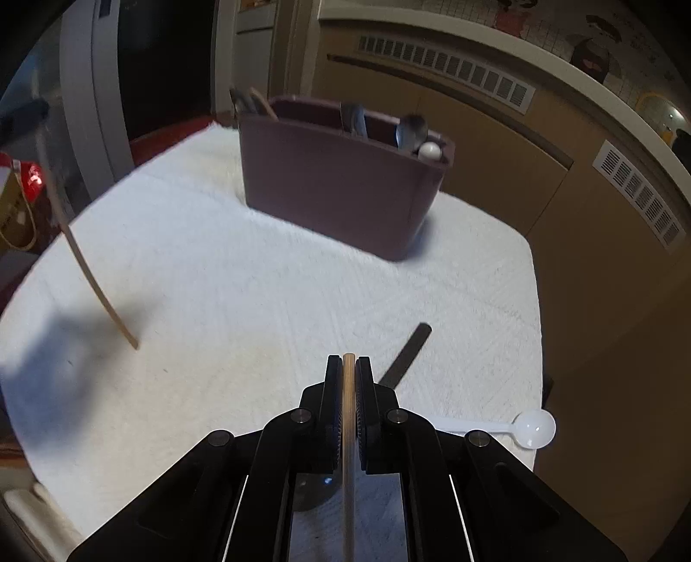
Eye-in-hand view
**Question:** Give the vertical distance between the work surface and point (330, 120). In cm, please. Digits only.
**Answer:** 8.7

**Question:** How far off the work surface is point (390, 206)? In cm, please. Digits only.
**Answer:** 5.6

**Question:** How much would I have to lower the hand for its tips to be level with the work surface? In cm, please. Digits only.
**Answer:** 4.7

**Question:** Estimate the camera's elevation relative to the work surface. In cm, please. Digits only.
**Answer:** 17.1

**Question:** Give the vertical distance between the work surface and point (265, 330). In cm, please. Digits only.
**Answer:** 0.0

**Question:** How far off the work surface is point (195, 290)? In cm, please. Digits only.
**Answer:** 0.0

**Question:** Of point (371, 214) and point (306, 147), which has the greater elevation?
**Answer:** point (306, 147)

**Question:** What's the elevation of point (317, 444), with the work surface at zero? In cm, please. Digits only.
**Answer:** 8.5

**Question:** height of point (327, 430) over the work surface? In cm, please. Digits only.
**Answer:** 8.4

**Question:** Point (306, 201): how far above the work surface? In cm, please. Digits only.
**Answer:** 3.2

